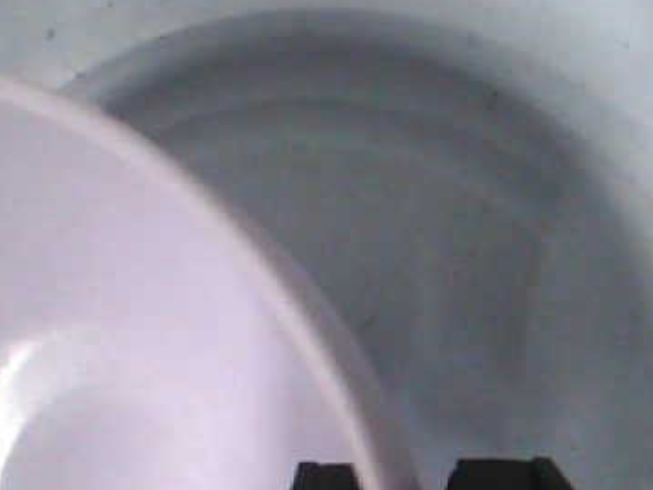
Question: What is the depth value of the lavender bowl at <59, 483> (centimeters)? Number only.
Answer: 16.3

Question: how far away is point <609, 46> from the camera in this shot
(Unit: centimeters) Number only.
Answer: 13.2

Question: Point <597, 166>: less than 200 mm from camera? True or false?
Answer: true

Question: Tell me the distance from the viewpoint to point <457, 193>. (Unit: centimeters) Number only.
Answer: 15.5

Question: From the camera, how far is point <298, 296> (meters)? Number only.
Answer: 0.097

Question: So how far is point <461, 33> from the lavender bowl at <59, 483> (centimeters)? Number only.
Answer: 10.3

